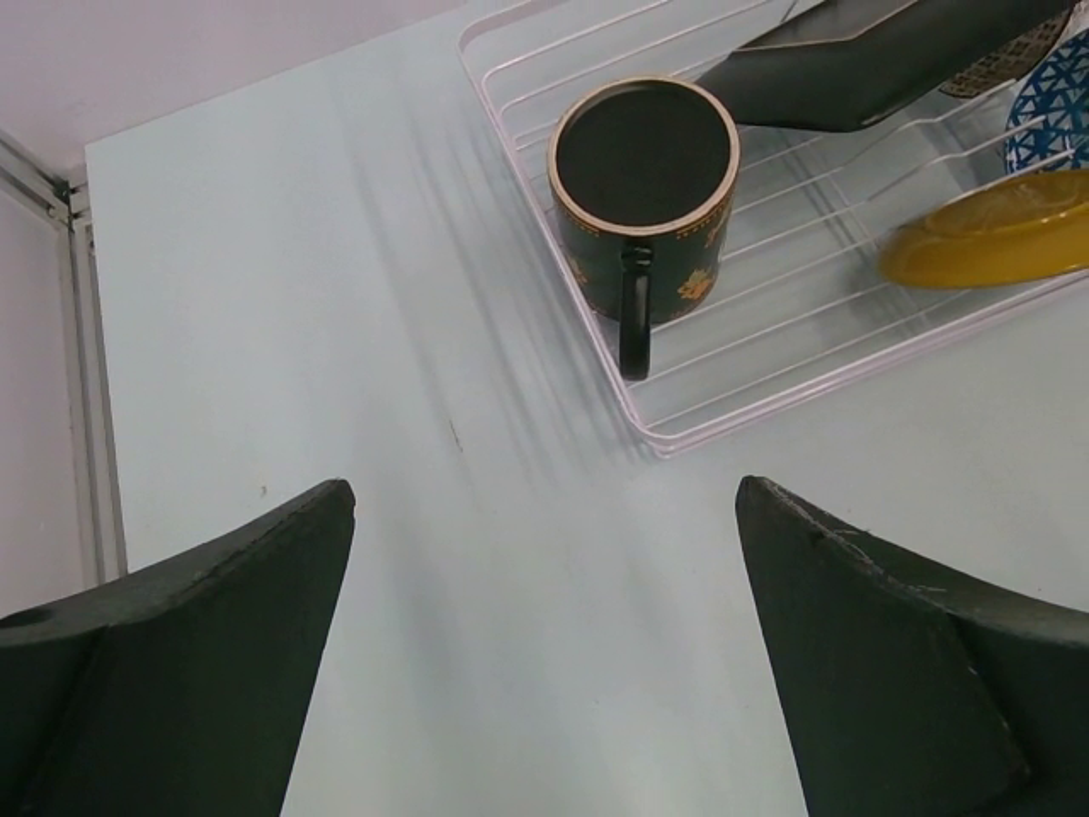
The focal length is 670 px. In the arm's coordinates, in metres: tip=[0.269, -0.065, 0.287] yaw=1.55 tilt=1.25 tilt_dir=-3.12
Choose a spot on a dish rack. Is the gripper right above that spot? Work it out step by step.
Dish rack: pixel (800, 319)
Going straight down, the gripper lands at: (608, 603)
Offset right in the picture ≈ 0.136 m
Offset up in the picture ≈ 0.184 m
Picture right, in the arm's axes = (cos(yaw), sin(yaw)) = (cos(1.55), sin(1.55)) = (0.021, 1.000)
Picture up, in the arm's axes = (-sin(yaw), cos(yaw)) = (-1.000, 0.021)
Move = offset right × picture right + offset up × picture up = 0.136 × (0.021, 1.000) + 0.184 × (-1.000, 0.021) = (-0.181, 0.140) m
New position = tip + move = (0.269, -0.065) + (-0.181, 0.140) = (0.088, 0.075) m
Distance to move = √((-0.181)² + 0.140²) = 0.229 m
Lined up (within 0.02 m)? 0.229 ≥ 0.02, so no
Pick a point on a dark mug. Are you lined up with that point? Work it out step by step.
Dark mug: pixel (644, 157)
Going straight down, the gripper lands at: (608, 603)
Offset right in the picture ≈ 0.033 m
Offset up in the picture ≈ 0.222 m
Picture right, in the arm's axes = (cos(yaw), sin(yaw)) = (cos(1.55), sin(1.55)) = (0.021, 1.000)
Picture up, in the arm's axes = (-sin(yaw), cos(yaw)) = (-1.000, 0.021)
Move = offset right × picture right + offset up × picture up = 0.033 × (0.021, 1.000) + 0.222 × (-1.000, 0.021) = (-0.221, 0.038) m
New position = tip + move = (0.269, -0.065) + (-0.221, 0.038) = (0.048, -0.027) m
Distance to move = √((-0.221)² + 0.038²) = 0.224 m
Lined up (within 0.02 m)? 0.224 ≥ 0.02, so no
